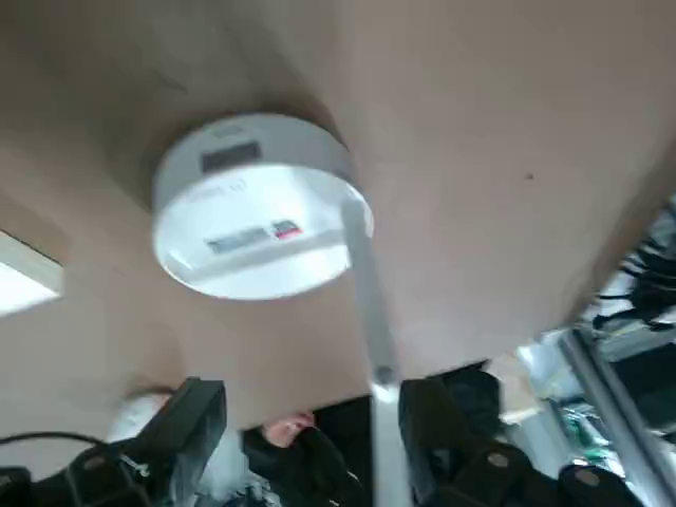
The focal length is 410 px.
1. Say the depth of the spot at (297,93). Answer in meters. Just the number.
0.195
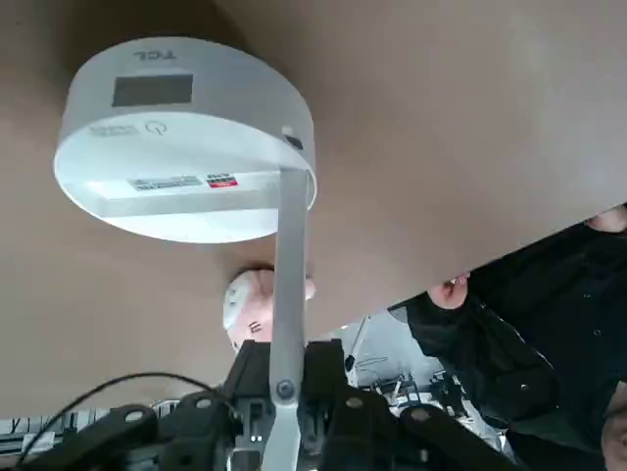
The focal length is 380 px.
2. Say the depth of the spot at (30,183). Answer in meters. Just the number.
0.232
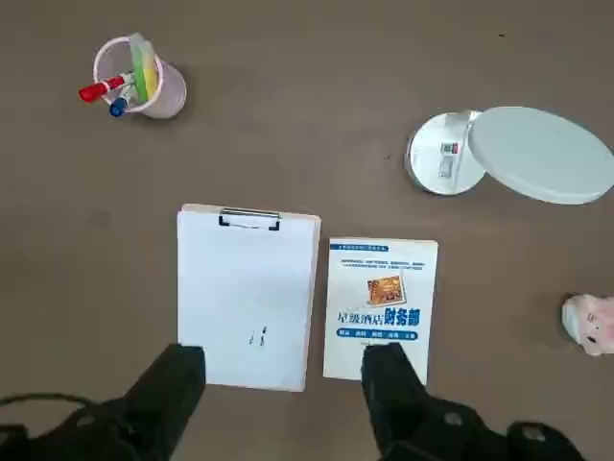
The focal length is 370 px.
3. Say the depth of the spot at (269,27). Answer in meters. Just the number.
0.544
